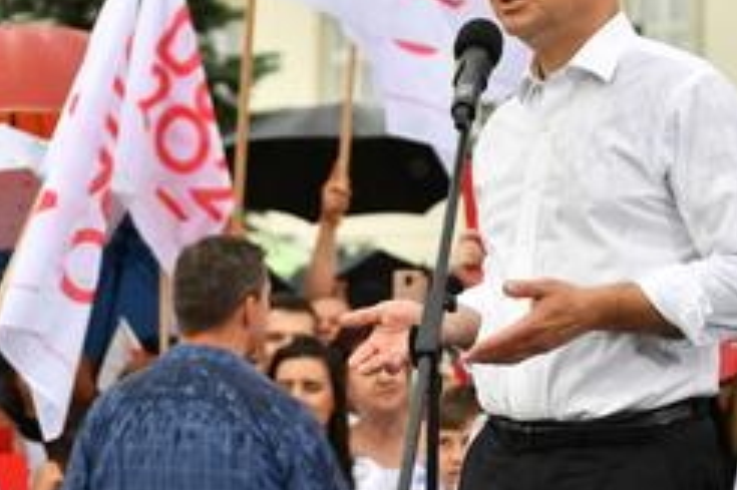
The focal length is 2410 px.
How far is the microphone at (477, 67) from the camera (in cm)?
394.3
